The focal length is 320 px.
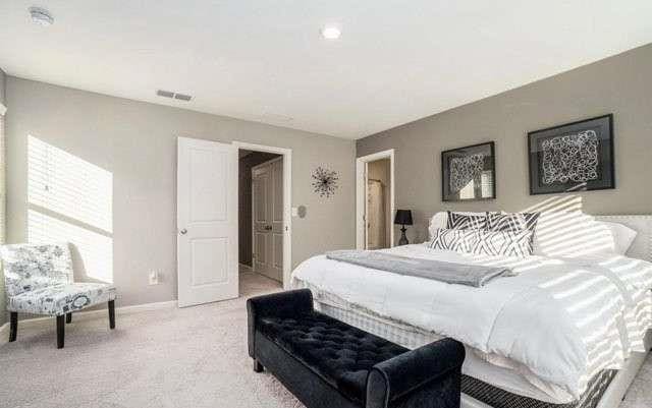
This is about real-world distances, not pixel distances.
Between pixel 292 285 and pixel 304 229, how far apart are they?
2.08 meters

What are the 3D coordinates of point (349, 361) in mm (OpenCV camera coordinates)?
(113, 747, 1530)

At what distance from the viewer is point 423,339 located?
6.14ft

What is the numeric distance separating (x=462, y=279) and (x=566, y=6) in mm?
1922

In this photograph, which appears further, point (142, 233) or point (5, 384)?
point (142, 233)

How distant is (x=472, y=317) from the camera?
159 cm

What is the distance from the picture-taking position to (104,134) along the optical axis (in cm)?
357

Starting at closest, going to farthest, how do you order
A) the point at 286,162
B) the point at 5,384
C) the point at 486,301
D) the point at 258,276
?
the point at 486,301 → the point at 5,384 → the point at 286,162 → the point at 258,276

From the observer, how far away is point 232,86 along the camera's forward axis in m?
3.38

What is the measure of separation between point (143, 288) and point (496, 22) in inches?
168

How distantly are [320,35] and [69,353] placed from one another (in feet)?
10.4

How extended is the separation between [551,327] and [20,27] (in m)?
3.74

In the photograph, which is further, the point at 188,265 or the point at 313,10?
the point at 188,265

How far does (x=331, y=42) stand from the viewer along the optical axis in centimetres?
253

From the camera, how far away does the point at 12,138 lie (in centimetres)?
313

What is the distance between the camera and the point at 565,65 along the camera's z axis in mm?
2943

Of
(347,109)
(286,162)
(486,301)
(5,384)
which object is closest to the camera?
(486,301)

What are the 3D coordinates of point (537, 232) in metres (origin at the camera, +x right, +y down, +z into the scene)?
(1.93, 0.26, 2.95)

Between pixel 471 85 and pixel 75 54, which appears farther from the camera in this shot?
pixel 471 85

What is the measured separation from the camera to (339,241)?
5.41 m

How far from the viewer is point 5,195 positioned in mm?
3084

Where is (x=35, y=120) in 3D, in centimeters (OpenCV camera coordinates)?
(-290, -83, 322)

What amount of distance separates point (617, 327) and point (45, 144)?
4.81m
